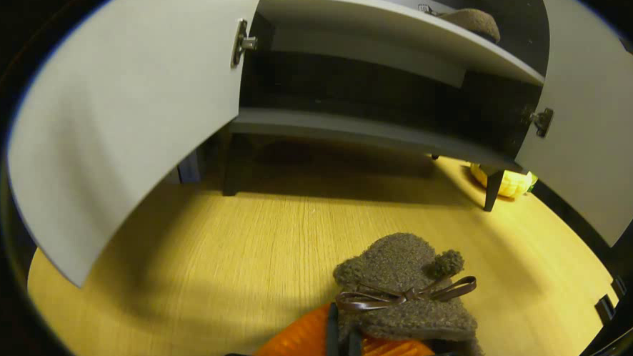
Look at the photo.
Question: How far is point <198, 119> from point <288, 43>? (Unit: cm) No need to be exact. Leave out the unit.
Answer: 42

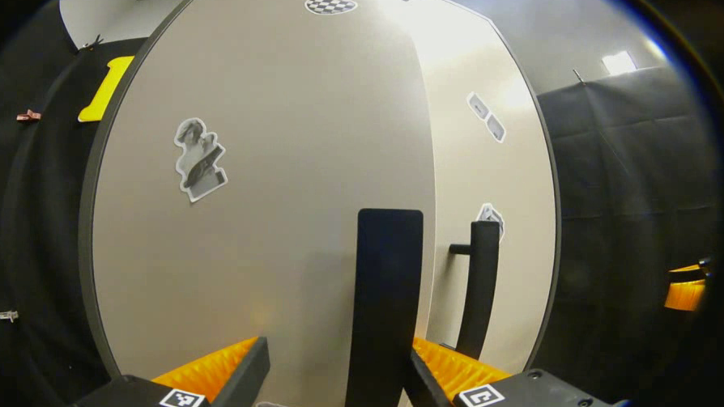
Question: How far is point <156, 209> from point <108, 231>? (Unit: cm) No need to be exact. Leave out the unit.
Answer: 5

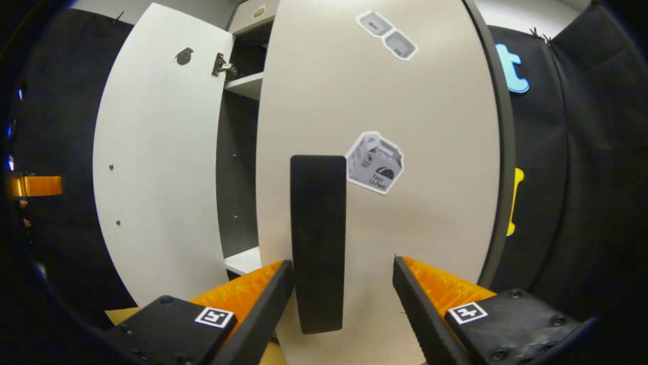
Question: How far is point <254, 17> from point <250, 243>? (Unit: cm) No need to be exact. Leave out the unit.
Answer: 65

